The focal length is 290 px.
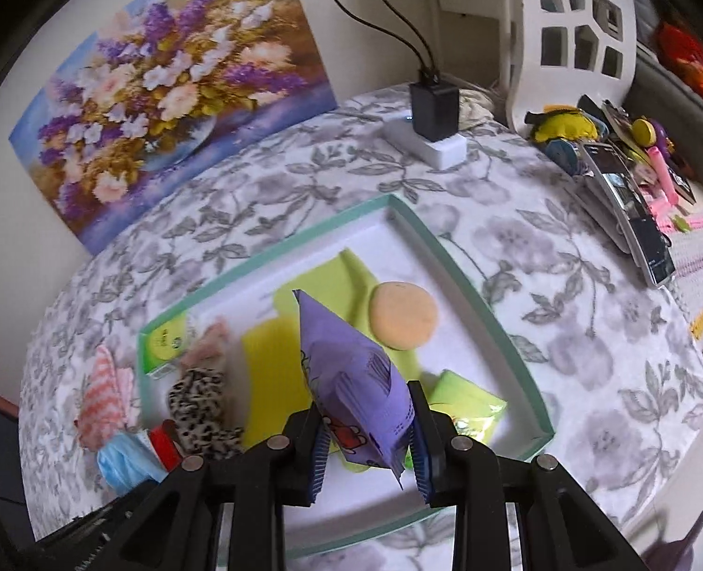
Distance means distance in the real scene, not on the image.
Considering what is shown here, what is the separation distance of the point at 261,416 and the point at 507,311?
19.5cm

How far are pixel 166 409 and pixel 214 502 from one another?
223mm

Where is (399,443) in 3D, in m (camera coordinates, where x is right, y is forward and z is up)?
(0.015, 0.082, -0.051)

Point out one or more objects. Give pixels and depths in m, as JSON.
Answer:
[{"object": "round peach-coloured puff", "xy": [403, 315], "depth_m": 0.191}, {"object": "purple printed soft packet", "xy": [351, 371], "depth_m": 0.083}, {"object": "yellow sponge", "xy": [267, 371], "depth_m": 0.182}]

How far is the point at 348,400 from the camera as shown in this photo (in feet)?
0.253

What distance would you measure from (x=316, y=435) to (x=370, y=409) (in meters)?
0.019

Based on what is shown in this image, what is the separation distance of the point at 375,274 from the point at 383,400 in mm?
166

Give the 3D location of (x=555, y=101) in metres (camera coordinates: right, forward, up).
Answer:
(0.296, 0.283, 0.289)

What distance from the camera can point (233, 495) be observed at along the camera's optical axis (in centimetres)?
5.9

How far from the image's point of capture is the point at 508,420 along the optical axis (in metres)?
0.156

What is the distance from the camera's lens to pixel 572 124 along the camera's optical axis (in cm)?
24.4

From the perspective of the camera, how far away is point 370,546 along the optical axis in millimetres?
131

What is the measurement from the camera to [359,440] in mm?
80

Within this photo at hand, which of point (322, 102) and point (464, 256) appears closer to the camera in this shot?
point (464, 256)

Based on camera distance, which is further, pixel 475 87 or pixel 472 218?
pixel 475 87

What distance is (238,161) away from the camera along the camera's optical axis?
0.425m

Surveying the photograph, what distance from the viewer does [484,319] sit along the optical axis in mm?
180

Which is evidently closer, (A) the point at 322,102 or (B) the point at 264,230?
(B) the point at 264,230
